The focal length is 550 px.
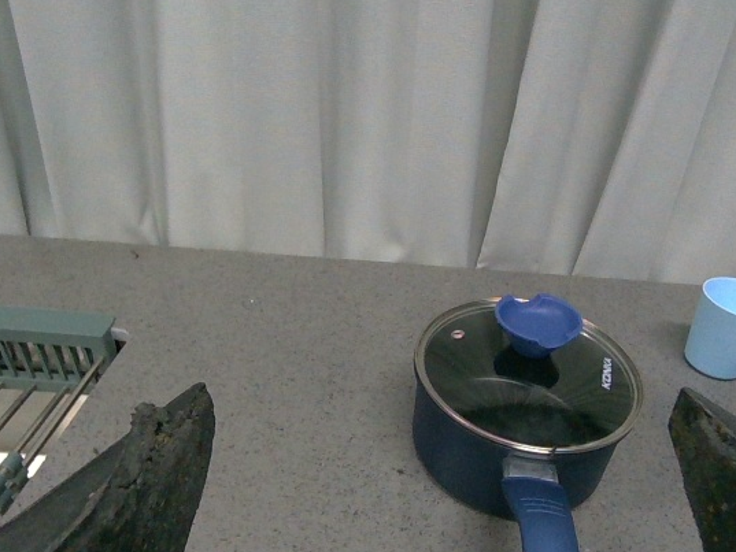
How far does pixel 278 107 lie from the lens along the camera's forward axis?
0.614 meters

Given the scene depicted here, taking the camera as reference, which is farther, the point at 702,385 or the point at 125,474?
the point at 702,385

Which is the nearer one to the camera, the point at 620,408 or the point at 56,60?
the point at 620,408

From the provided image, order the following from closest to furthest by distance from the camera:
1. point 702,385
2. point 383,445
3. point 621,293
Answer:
point 383,445
point 702,385
point 621,293

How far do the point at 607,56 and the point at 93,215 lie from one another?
0.634 m

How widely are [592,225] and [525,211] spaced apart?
3.41 inches

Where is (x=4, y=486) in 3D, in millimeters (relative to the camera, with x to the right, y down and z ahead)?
(-291, 169, 436)

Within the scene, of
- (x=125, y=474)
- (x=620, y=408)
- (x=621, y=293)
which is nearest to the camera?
(x=125, y=474)

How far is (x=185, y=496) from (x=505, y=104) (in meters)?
0.592

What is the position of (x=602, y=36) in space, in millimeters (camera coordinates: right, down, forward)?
(240, -246, 562)

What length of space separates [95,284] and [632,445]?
23.22 inches

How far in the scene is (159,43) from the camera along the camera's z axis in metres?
0.596

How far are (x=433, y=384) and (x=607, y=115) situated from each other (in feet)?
1.338

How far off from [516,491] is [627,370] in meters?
0.145

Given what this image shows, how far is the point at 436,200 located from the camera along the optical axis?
2.148 feet

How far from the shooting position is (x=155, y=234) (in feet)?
2.402

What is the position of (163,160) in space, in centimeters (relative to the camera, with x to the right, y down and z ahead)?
(-24.3, -13.7, 66.7)

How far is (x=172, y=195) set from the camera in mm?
686

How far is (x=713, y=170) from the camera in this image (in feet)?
2.053

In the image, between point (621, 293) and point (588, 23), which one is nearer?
point (588, 23)

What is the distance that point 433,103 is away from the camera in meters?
0.595

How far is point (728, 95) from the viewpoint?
1.917 feet

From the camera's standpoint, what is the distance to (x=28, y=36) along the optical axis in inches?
23.27
